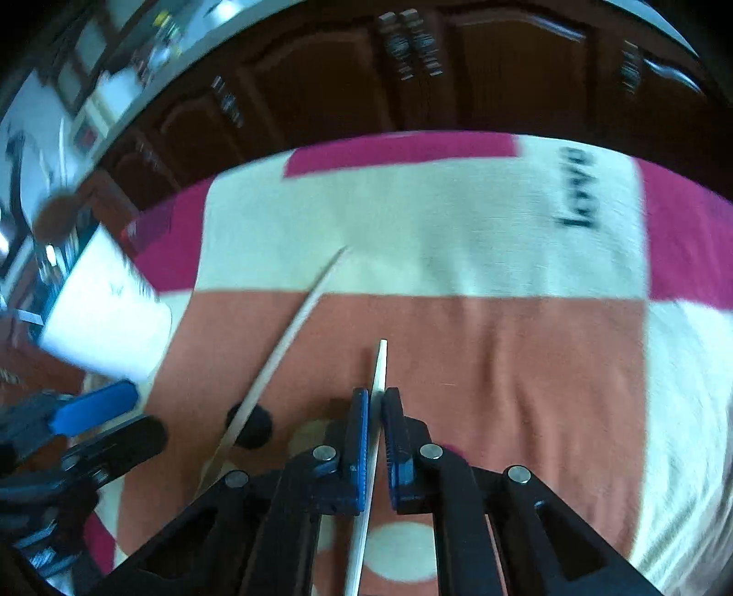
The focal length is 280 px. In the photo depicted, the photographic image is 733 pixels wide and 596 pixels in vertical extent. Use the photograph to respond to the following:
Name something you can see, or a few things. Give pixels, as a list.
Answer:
- cup (106, 307)
- paler chopstick (380, 362)

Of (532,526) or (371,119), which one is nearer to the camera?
(532,526)

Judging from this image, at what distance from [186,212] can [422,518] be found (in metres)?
0.328

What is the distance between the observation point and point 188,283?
0.778 feet

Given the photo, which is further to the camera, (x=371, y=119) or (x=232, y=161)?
(x=232, y=161)

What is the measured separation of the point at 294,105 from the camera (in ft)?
1.506

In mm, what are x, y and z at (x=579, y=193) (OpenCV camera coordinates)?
(125, -79, 120)

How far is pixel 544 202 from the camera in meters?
0.130

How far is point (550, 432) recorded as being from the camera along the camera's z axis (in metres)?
0.108

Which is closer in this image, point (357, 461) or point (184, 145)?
point (357, 461)

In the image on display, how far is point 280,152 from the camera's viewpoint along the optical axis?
58.4cm

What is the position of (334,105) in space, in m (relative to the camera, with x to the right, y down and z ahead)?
(-0.073, -0.456, 0.452)

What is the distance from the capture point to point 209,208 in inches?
8.70

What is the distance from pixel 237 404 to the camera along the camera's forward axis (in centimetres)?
16.2

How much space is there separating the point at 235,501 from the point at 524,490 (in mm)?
82

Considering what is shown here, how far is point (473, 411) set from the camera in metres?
0.125

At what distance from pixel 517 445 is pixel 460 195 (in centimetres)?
14.0

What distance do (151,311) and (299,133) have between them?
1.777ft
